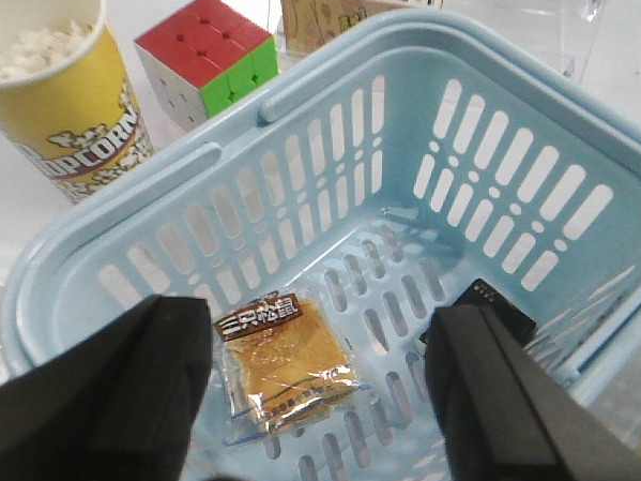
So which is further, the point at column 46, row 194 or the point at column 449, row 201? The point at column 46, row 194.
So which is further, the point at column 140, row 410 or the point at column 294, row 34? The point at column 294, row 34.
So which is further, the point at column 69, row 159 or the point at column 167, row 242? The point at column 69, row 159.
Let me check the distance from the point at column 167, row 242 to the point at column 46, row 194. 0.254m.
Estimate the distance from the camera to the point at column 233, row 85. 0.457m.
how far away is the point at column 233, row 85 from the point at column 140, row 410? 0.413m.
